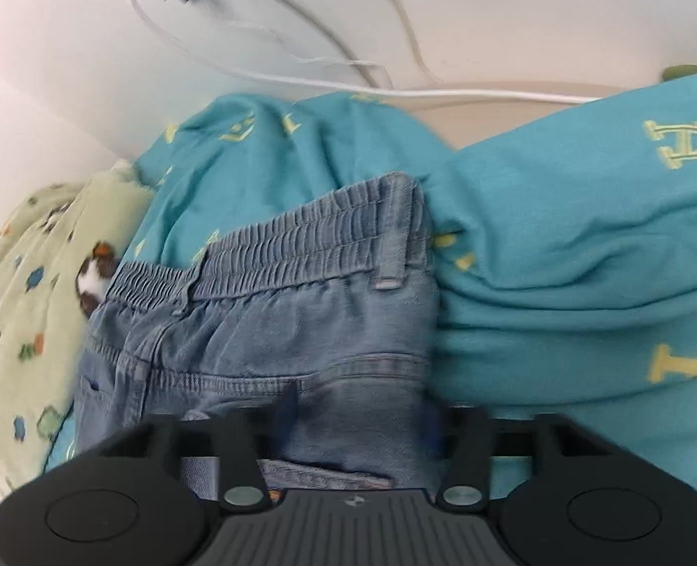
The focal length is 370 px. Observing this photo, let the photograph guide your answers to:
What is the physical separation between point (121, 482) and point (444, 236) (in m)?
0.160

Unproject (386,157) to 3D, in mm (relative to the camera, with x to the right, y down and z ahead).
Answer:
(23, -78, 222)

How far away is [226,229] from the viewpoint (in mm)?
328

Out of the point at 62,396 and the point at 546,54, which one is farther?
the point at 62,396

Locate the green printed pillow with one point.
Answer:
(21,292)

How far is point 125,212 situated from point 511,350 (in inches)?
19.52

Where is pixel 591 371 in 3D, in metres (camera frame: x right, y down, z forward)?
(0.094, 0.033, 0.120)

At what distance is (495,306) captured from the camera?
15.0cm

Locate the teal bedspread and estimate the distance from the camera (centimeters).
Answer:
(581,272), 12.8 centimeters

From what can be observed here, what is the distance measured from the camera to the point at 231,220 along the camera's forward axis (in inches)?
13.01

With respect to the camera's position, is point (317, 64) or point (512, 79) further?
point (317, 64)

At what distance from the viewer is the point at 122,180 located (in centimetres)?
47.2

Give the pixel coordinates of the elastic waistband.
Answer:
[306,237]

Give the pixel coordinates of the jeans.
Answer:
[276, 322]

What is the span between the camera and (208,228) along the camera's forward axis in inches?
13.64

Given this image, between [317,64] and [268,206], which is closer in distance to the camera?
[268,206]

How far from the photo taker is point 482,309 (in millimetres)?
152

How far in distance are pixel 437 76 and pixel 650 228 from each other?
0.852 feet

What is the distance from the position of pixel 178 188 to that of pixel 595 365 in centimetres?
43.3

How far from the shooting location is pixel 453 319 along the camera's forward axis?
0.514 feet

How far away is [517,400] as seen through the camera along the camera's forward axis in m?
0.133
